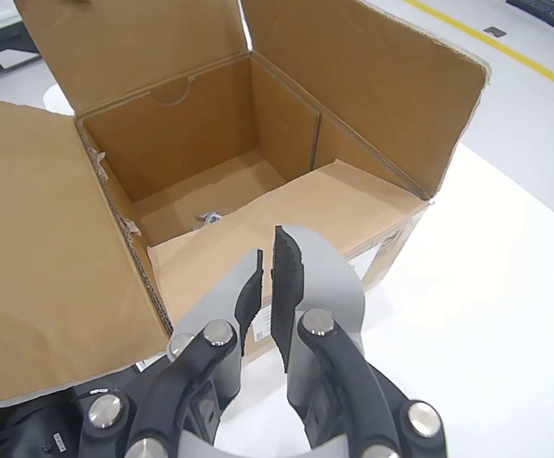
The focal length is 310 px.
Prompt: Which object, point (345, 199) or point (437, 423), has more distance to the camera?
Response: point (345, 199)

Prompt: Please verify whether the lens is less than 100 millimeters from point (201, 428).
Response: yes

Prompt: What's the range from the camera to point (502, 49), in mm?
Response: 1856 millimeters

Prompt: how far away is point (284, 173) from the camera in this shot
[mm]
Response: 476 millimeters

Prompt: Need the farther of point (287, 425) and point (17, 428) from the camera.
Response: point (17, 428)

